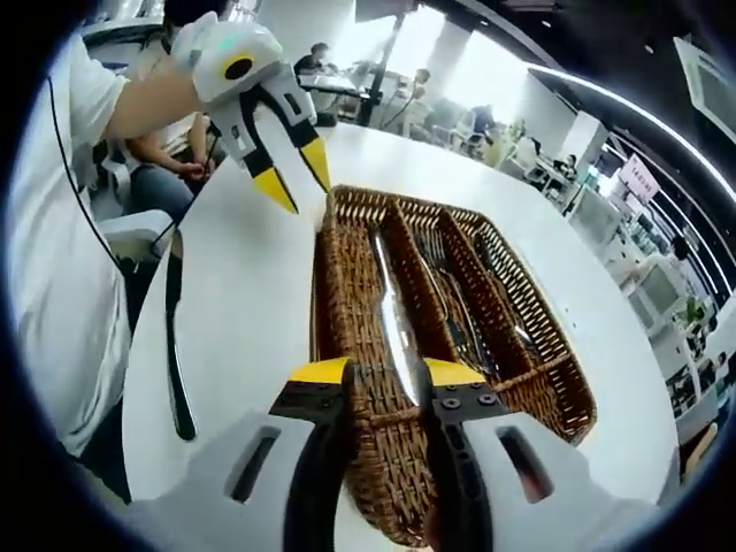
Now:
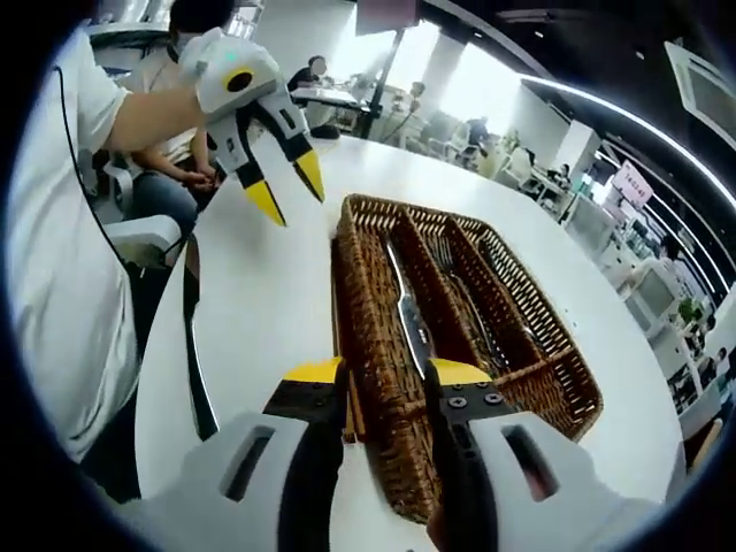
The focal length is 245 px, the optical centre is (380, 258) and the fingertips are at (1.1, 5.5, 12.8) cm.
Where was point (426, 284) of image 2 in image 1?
[412, 281]
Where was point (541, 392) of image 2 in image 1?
[532, 401]
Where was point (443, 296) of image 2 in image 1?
[428, 295]
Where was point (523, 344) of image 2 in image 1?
[516, 349]
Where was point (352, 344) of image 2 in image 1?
[328, 348]
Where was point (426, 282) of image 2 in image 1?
[412, 279]
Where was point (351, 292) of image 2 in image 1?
[329, 292]
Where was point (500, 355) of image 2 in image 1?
[490, 360]
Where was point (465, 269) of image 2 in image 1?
[458, 265]
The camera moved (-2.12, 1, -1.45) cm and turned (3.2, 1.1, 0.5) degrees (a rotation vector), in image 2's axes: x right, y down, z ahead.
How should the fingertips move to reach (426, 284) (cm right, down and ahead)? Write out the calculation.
Same point in image 1: (412, 281)
Lens distortion: small
Corrected for the turn = (412, 281) rotated by (-3.2, -1.1, -0.5) degrees = (408, 295)
Shift in x = 408 − 426 = -18 px
Pixels from centre = 408 − 380 = 28 px
Depth = (focal length × move right − pixels from centre × move ahead) ÷ shift = (245 × (-2.12) − 28 × (-1.45)) ÷ (-18) = (-519.4 − (-40.6)) ÷ (-18) = -478.8 ÷ (-18) = 26.6 cm
Right of the camera = (x − centre x) × depth ÷ focal length = (426 − 380) × 26.6 ÷ 245 = 5.0 cm
Down from the camera = (y − centre y) × depth ÷ focal length = (284 − 258) × 26.6 ÷ 245 = 2.8 cm
From the fingertips = (right, down, depth) − fingertips = (5.0, 2.8, 26.6) − (1.1, 5.5, 12.8) = (3.9, -2.7, 13.8) cm
Is that point where the fingertips would close? no
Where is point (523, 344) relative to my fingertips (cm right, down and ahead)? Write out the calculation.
Same point in image 1: (516, 349)
Lens distortion: large, but it mostly cancels out here
Corrected for the turn = (516, 349) rotated by (-3.2, -1.1, -0.5) degrees = (514, 363)
Shift in y = 363 − 344 = 19 px
Pixels from centre = 363 − 258 = 105 px
Depth = (focal length × move down − pixels from centre × move ahead) ÷ shift = (245 × 1 − 105 × (-1.45)) ÷ 19 = (245 − (-152.25)) ÷ 19 = 397.25 ÷ 19 = 20.9 cm
Right of the camera ≈ 14.7 cm
Down from the camera ≈ 8.8 cm
From the fingertips = (right, down, depth) − fingertips = (14.7, 8.8, 20.9) − (1.1, 5.5, 12.8) = (13.6, 3.3, 8.1) cm
Is that point where the fingertips would close? no
